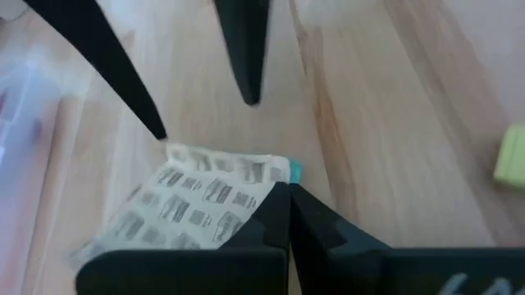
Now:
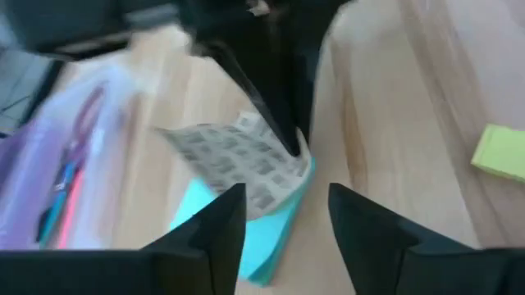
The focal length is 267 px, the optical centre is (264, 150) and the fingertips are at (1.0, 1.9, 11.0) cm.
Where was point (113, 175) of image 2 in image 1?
[27, 205]
